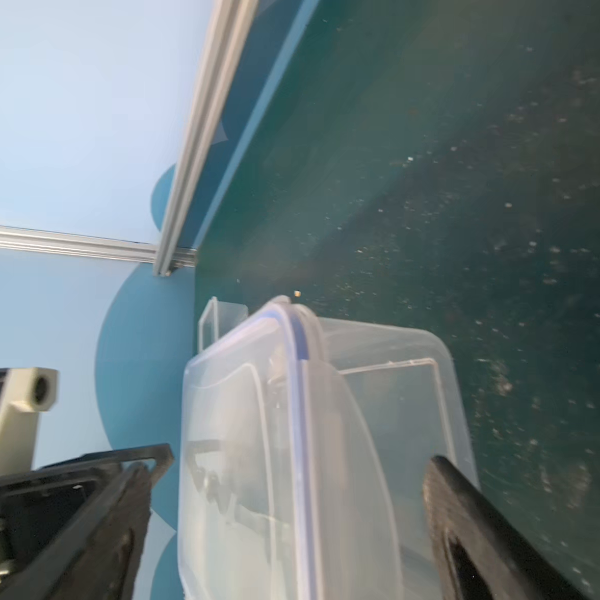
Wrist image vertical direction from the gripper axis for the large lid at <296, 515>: Down.
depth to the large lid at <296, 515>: 0.10 m.
